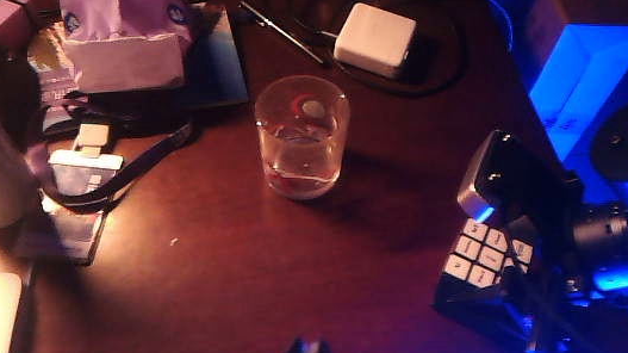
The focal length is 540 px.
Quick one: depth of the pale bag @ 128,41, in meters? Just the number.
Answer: 0.487
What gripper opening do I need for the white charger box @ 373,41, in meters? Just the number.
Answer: 0.078
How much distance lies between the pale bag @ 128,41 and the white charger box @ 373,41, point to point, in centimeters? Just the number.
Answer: 25.1
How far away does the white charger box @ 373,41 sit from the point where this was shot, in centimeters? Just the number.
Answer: 60.2
